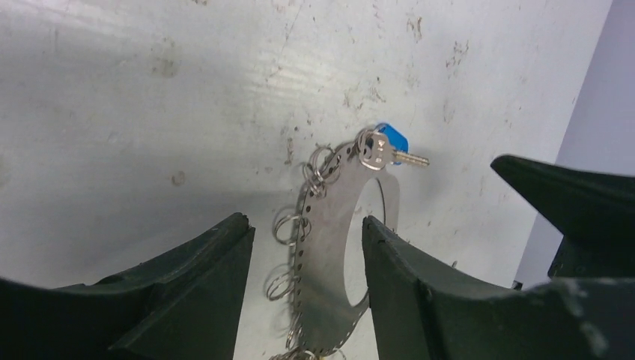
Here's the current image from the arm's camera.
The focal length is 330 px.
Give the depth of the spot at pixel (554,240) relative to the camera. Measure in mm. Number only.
699
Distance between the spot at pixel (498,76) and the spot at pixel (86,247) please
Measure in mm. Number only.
381
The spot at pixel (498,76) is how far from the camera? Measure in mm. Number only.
340
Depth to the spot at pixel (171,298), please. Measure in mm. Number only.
71
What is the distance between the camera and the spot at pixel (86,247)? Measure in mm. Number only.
125
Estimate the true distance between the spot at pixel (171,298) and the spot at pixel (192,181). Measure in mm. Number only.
85
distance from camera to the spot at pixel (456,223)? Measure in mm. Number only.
378
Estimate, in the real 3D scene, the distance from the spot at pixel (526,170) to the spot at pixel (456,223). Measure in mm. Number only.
193
